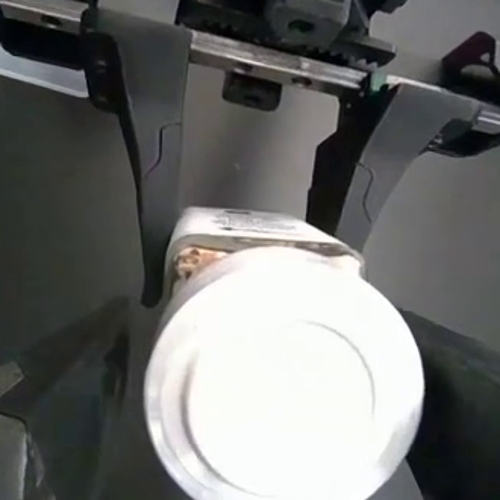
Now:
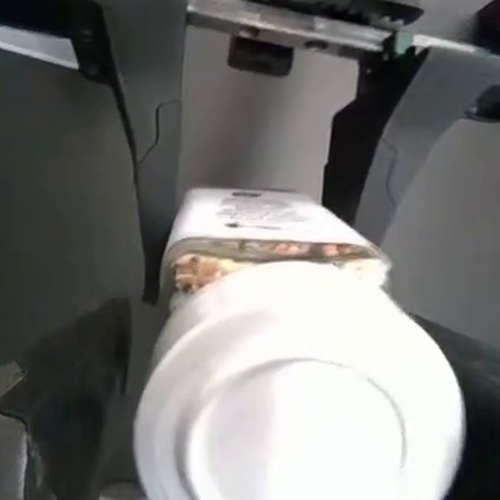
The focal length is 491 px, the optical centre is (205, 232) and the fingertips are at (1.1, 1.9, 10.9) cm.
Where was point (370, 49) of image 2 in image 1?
[349, 86]
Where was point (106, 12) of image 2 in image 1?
[120, 46]
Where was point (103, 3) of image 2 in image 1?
[118, 37]
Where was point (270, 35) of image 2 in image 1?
[261, 72]
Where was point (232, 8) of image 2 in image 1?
[228, 47]
